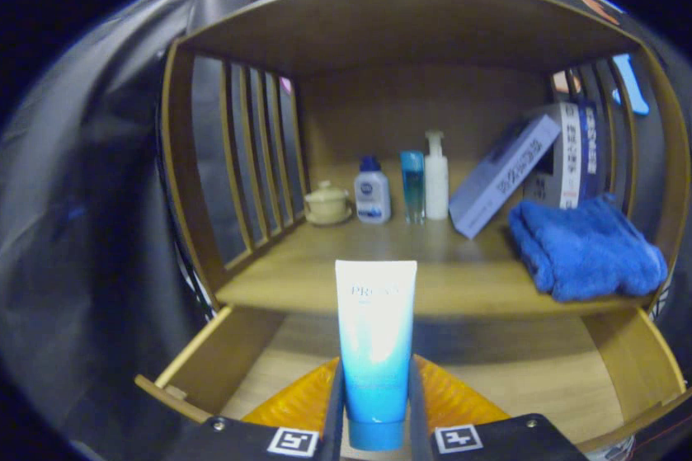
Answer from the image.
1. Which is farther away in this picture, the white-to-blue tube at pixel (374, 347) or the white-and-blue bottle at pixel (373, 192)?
Looks like the white-and-blue bottle.
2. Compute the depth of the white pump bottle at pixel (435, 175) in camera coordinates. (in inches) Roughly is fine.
Estimated at 17in.
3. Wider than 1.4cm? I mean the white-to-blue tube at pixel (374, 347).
Yes.
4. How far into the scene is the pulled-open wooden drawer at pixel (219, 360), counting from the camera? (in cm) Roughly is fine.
That's 25cm.
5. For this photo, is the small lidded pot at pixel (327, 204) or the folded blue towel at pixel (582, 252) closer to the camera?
Should be the folded blue towel.
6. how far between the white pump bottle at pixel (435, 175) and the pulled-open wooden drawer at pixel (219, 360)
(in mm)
Somewhere around 443mm.
